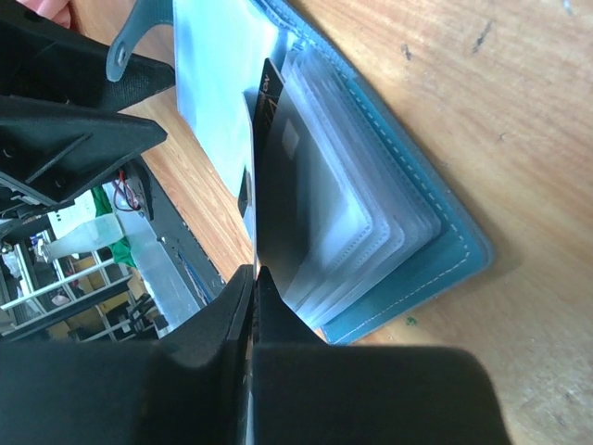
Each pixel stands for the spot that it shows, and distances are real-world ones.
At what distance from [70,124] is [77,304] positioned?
459.6 cm

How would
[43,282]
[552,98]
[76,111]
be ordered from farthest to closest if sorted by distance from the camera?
[43,282] → [76,111] → [552,98]

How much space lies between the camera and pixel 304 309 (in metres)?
0.152

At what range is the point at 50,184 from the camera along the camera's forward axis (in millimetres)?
216

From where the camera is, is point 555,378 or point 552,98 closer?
point 552,98

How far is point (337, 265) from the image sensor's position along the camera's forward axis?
117 mm

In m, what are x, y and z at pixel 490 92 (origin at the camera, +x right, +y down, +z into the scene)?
(0.039, -0.026, 0.082)

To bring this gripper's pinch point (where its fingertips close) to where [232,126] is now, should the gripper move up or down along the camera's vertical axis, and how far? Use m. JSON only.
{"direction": "up", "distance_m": 0.059}

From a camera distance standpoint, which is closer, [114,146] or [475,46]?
[475,46]

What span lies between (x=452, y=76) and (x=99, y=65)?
19.7 centimetres

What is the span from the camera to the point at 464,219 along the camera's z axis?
3.67 inches

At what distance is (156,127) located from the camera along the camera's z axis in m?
0.195

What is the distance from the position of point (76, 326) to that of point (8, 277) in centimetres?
94.2

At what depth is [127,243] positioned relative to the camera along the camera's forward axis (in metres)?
0.888

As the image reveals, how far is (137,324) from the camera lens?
4800mm

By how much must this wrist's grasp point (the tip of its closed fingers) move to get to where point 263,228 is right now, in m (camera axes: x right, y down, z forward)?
(0.003, -0.016, 0.007)

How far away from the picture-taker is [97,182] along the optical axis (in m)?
0.217

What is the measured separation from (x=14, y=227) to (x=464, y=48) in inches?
53.81

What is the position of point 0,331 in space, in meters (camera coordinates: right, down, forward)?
(-0.717, 0.264, 0.913)

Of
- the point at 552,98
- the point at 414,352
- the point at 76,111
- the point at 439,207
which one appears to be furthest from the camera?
the point at 76,111

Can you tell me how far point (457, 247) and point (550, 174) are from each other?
0.025 metres

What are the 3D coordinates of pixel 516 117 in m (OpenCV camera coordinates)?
(0.043, -0.020, 0.080)

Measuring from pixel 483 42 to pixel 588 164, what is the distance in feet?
0.097

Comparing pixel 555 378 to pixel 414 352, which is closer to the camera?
pixel 414 352

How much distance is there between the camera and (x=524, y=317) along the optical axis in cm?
9.6

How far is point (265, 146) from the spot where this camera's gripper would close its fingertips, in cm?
4.6

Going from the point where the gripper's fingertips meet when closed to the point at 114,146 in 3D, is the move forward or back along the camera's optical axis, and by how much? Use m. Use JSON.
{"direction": "forward", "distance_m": 0.054}
